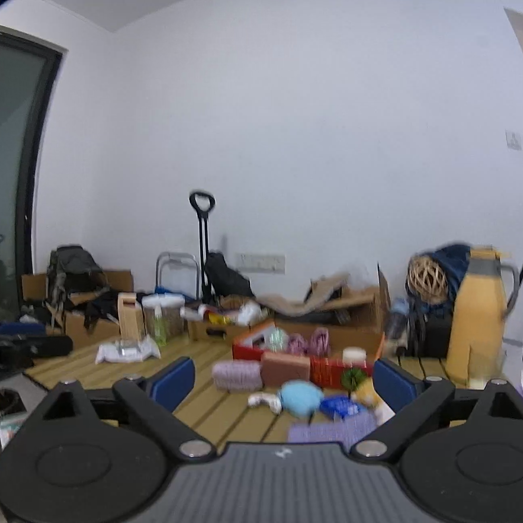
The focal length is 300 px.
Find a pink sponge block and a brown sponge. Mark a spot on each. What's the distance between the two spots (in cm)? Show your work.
Pink sponge block: pixel (233, 375), depth ≈ 56.3 cm
Brown sponge: pixel (280, 369), depth ≈ 58.2 cm
Gap in the image plane ≈ 9.1 cm
Depth gap = 58.2 − 56.3 = 1.9 cm
Straight-line distance = √(gap in the image plane² + depth gap²) = √(9.1² + 1.9²) = 9.3 cm
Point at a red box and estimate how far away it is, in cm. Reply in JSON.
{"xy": [327, 371], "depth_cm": 58.0}
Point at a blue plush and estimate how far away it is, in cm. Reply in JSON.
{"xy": [300, 396], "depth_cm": 51.3}
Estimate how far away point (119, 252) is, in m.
1.649
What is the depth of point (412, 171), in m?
1.174
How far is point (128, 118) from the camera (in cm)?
152.1
